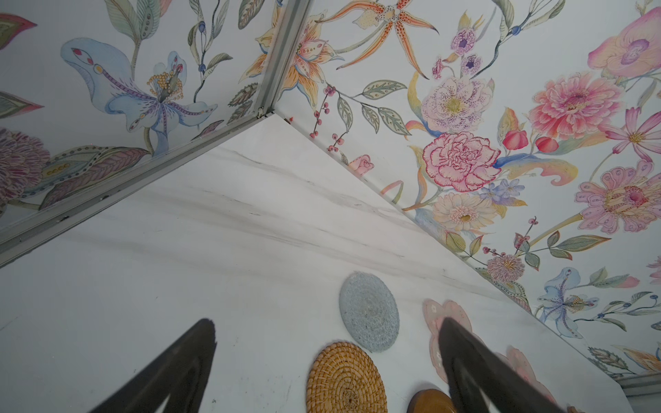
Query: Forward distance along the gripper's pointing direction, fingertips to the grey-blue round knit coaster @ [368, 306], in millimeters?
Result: 185
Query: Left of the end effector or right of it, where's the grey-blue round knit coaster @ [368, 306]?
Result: right
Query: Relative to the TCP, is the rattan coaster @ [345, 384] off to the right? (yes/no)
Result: Yes
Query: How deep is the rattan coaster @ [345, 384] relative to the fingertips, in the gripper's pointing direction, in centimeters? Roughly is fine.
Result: 9
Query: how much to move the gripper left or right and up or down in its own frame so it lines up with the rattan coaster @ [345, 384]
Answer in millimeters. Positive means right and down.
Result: 23, 214
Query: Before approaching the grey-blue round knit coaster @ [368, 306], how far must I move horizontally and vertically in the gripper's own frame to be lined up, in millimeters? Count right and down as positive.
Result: 66, 202
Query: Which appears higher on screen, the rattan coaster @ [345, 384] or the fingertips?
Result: The fingertips
